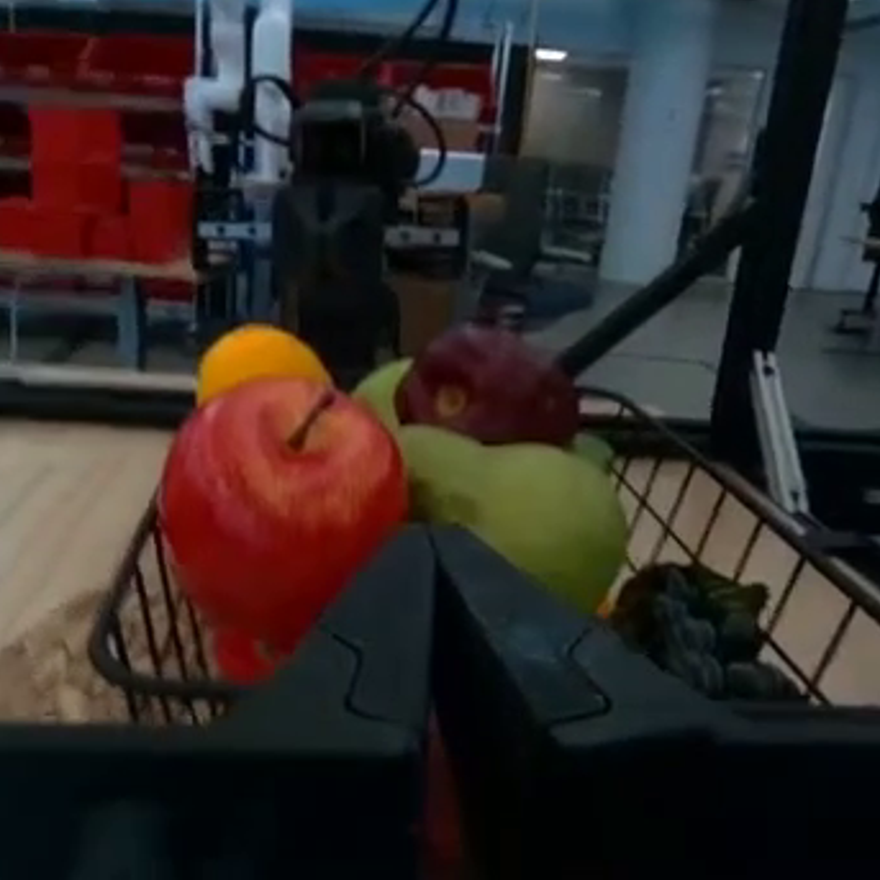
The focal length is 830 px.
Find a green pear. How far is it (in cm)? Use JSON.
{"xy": [524, 493], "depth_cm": 27.5}
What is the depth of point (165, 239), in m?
2.26
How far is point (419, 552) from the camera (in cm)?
9.4
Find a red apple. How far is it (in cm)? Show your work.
Pixel: (286, 478)
Opposite edges: (188, 594), (356, 400)
Size in the image = √((356 - 188)² + (594 - 400)²) = 257 px
Real size ≈ 7.9 cm
Distance from the camera = focal length · real size / size in the image = 830 · 7.9 / 257 = 25.5 cm
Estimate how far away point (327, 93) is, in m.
0.60
